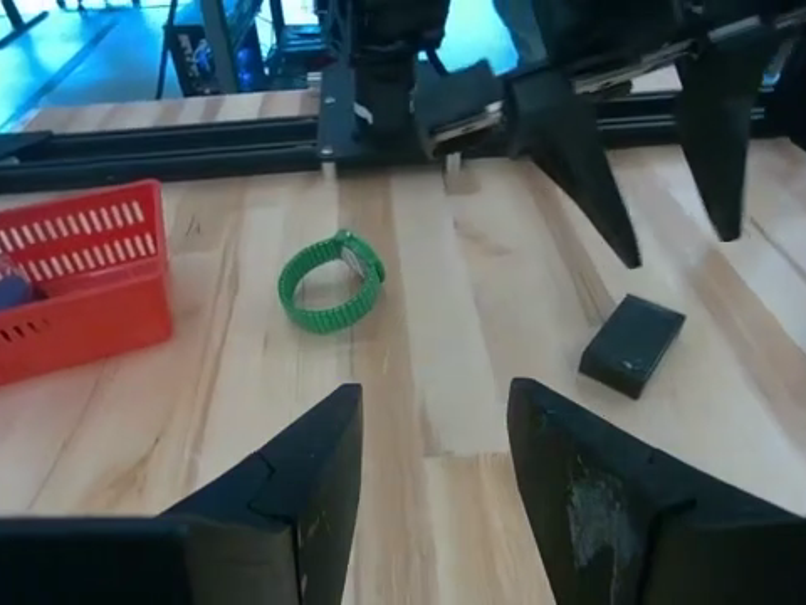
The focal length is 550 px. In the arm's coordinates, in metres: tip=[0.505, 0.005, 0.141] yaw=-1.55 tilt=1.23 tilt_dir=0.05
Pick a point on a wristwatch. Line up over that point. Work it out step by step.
Wristwatch: pixel (345, 246)
Spot straight below the gripper: below the picture
Offset right in the picture: about -0.049 m
Offset up in the picture: about 0.224 m
Picture right, in the arm's axes = (cos(yaw), sin(yaw)) = (cos(-1.55), sin(-1.55)) = (0.021, -1.000)
Picture up, in the arm's axes = (-sin(yaw), cos(yaw)) = (1.000, 0.021)
Move = offset right * picture right + offset up * picture up = -0.049 * (0.021, -1.000) + 0.224 * (1.000, 0.021) = (0.223, 0.054) m
Goal = tip + move = (0.505, 0.005) + (0.223, 0.054) = (0.728, 0.059) m
Length of the move = sqrt(0.223^2 + 0.054^2) = 0.229 m
Lined up already (within 0.02 m)? 0.229 >= 0.02, so no
